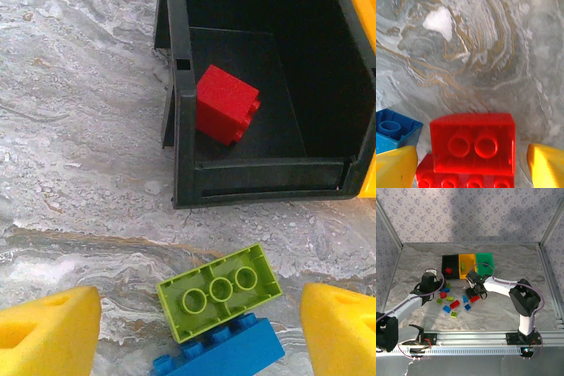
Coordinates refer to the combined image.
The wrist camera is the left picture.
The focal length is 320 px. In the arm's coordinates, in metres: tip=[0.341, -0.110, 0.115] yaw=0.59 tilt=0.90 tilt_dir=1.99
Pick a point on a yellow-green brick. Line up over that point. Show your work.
Yellow-green brick: at (219, 292)
Where the gripper would land: (166, 315)
Offset right in the picture ~ 0.030 m
Offset up in the picture ~ 0.012 m
Picture right, in the arm's axes = (cos(yaw), sin(yaw)) = (cos(0.59), sin(0.59)) = (0.831, 0.556)
Picture up, in the arm's axes = (-sin(yaw), cos(yaw)) = (-0.556, 0.831)
Move = offset right * picture right + offset up * picture up = 0.030 * (0.831, 0.556) + 0.012 * (-0.556, 0.831) = (0.018, 0.027) m
New position = tip + move = (0.341, -0.110) + (0.018, 0.027) = (0.359, -0.083) m
Length of the move = sqrt(0.018**2 + 0.027**2) = 0.032 m
Lined up before the move (within 0.02 m)? 0.032 >= 0.02, so no
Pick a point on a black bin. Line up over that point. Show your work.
Black bin: at (269, 181)
Where the gripper would land: (166, 315)
Offset right in the picture ~ 0.055 m
Offset up in the picture ~ 0.074 m
Picture right, in the arm's axes = (cos(yaw), sin(yaw)) = (cos(0.59), sin(0.59)) = (0.831, 0.556)
Picture up, in the arm's axes = (-sin(yaw), cos(yaw)) = (-0.556, 0.831)
Move = offset right * picture right + offset up * picture up = 0.055 * (0.831, 0.556) + 0.074 * (-0.556, 0.831) = (0.005, 0.092) m
New position = tip + move = (0.341, -0.110) + (0.005, 0.092) = (0.346, -0.018) m
Length of the move = sqrt(0.005**2 + 0.092**2) = 0.092 m
Lined up before the move (within 0.02 m)? 0.092 >= 0.02, so no
